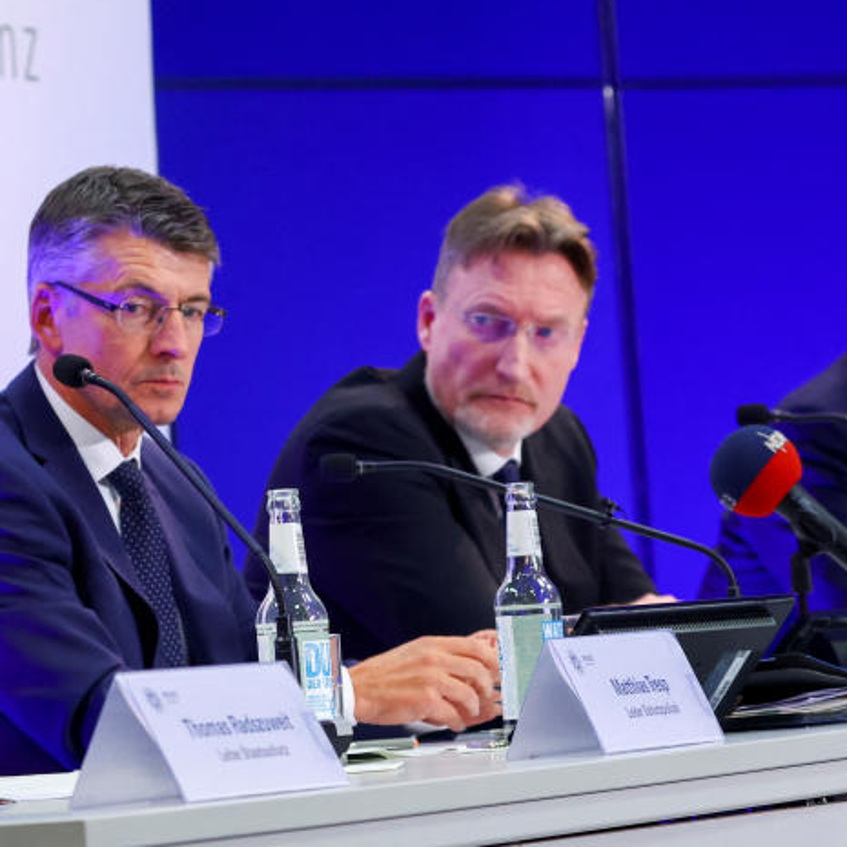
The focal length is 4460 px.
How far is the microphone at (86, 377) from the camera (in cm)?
468.4
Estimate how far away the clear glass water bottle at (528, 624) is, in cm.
443.4
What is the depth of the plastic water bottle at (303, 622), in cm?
448.4
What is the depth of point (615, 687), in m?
3.81
